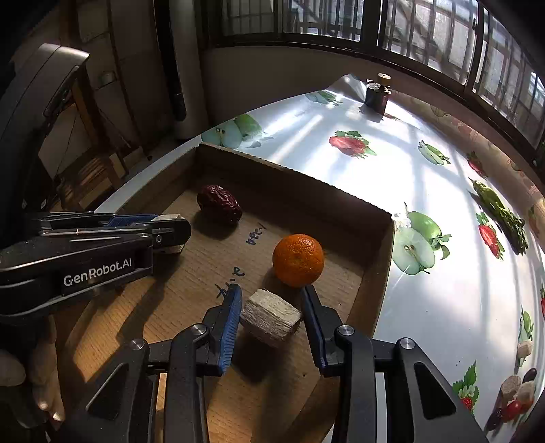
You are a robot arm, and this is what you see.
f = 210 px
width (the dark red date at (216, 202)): 1.1 inches
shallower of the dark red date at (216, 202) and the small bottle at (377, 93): the dark red date
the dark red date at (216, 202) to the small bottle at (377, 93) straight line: 18.1 inches
